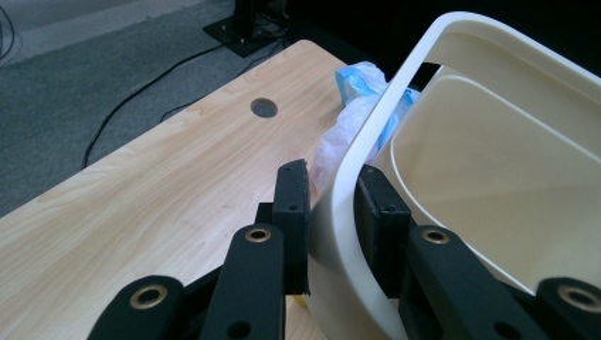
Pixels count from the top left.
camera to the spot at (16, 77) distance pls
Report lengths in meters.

about 1.220 m

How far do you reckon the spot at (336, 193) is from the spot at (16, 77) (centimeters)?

about 165.4 cm

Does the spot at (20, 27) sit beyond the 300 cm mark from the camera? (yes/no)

no

